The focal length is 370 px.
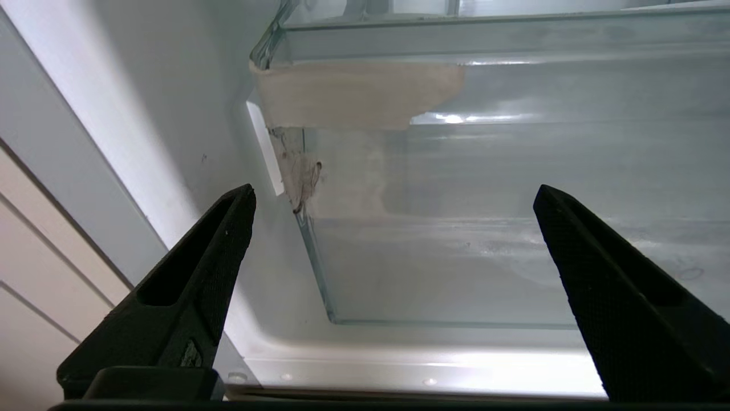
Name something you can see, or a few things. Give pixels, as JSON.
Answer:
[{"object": "white tape scrap", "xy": [353, 95]}]

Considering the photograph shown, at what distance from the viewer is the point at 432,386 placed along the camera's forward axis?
217 mm

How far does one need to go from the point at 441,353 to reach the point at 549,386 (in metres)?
0.068

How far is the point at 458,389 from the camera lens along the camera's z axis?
0.216m

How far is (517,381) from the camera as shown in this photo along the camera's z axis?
21.0cm

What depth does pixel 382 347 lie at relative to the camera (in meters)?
0.205

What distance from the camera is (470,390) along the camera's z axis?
0.216 meters

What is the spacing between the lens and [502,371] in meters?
0.207

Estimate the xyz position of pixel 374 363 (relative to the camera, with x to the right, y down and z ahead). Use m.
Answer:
(0.004, 0.090, 0.207)

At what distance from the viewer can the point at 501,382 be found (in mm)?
211

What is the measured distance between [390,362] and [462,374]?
41 millimetres

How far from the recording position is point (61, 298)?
0.189m

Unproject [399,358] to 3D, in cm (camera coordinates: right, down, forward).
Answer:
(1.7, 8.6, 20.5)
